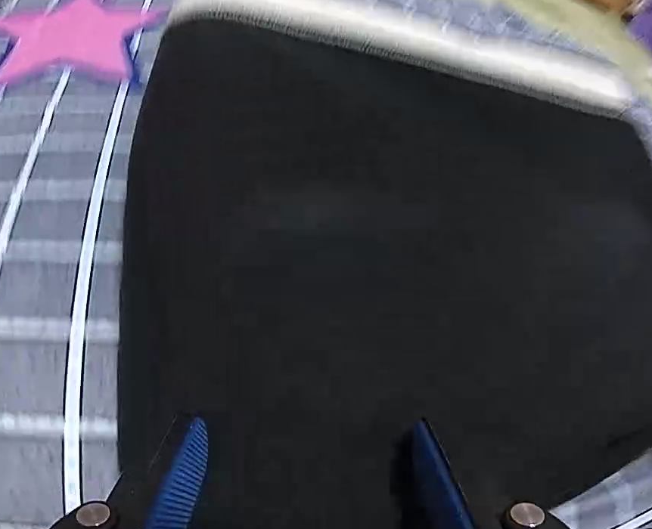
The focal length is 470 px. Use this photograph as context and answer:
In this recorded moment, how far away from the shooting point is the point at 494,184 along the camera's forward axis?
224 millimetres

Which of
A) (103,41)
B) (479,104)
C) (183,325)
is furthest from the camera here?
(103,41)

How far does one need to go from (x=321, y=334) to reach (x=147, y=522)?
0.10m

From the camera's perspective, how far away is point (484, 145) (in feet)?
0.77

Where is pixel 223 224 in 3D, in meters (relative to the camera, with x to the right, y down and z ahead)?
(-0.038, -0.015, 0.172)

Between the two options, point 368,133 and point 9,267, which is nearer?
point 9,267

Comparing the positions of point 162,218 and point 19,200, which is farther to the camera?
point 19,200

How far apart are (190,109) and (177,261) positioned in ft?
0.26

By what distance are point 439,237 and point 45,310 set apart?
0.17m

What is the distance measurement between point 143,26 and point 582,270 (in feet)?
1.12

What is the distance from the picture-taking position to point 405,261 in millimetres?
187

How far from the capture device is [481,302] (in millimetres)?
189

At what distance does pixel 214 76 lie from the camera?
0.21 meters

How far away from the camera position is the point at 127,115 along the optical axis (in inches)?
9.72

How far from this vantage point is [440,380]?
16.5cm

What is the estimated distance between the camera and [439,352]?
0.563ft

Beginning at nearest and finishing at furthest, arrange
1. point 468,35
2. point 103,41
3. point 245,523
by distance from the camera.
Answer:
point 245,523, point 103,41, point 468,35

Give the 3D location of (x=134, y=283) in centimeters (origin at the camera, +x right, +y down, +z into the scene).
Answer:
(-6.7, 0.6, 15.5)

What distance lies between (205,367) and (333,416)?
0.04 m

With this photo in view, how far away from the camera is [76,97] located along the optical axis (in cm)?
24.6

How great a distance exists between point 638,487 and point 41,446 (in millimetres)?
279

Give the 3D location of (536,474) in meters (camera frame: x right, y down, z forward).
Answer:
(0.086, 0.082, 0.159)

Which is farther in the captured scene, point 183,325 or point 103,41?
point 103,41
